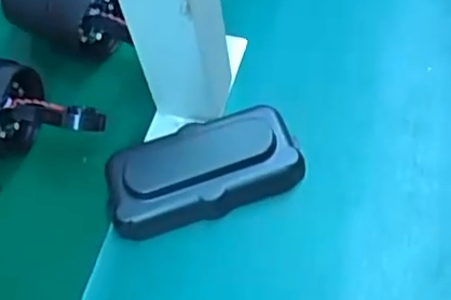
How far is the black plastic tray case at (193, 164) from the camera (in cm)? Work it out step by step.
Opposite edges: (108, 209), (293, 138)
Actual size ≈ 11.0 cm
Size in pixels = √((293 - 108)² + (209 - 138)²) = 198 px
Focal length ≈ 630 px
Distance = focal length × actual size / size in pixels = 630 × 11.0 / 198 = 35.0 cm
